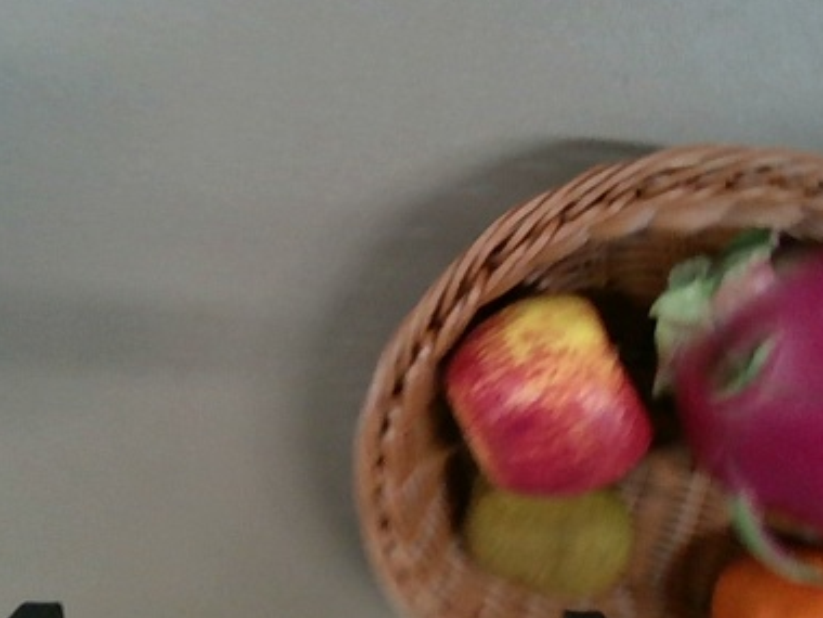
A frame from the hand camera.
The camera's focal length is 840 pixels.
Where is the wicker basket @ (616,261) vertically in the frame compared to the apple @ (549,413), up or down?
up
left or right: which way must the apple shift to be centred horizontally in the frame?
left
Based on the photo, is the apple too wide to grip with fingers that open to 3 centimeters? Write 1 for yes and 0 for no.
1
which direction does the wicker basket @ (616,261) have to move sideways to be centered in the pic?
left
